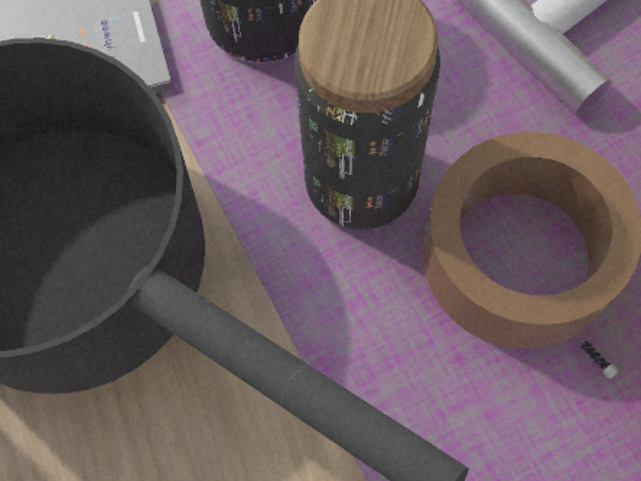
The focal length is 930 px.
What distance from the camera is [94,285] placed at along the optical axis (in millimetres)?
523

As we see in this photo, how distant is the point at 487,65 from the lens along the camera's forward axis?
569 mm

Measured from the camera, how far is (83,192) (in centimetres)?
54.4

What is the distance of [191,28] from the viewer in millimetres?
584

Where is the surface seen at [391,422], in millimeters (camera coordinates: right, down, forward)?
(29, 75, 382)

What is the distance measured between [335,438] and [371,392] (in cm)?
11.7

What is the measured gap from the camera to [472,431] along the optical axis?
0.491 metres

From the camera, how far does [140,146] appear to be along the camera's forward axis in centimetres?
55.4

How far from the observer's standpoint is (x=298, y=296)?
519 mm

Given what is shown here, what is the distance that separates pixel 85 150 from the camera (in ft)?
1.817

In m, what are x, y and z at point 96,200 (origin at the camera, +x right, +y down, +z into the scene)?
(-0.132, -0.024, 0.542)

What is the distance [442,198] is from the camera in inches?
19.15

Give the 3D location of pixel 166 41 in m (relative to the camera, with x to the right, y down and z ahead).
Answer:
(-0.096, -0.125, 0.581)
